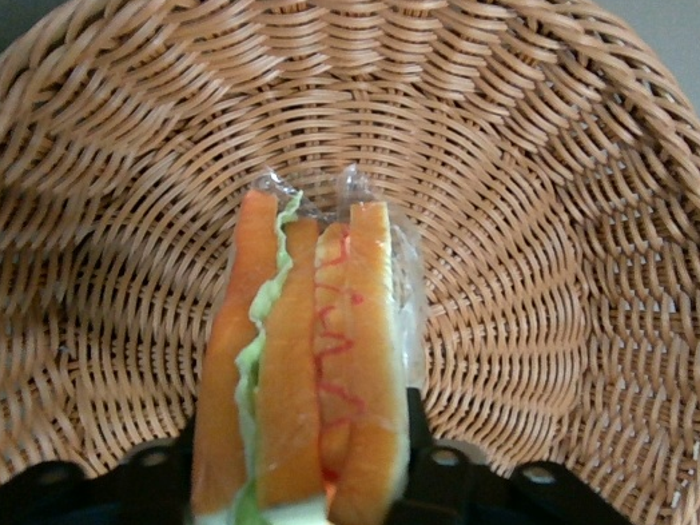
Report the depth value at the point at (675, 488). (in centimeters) 20.0 cm
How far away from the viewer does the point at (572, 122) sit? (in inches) 7.3 in
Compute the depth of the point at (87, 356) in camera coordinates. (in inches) 7.8 in
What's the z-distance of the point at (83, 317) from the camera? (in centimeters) 19.6 cm
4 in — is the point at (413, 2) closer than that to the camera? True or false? false
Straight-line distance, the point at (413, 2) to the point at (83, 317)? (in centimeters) 16.2 cm
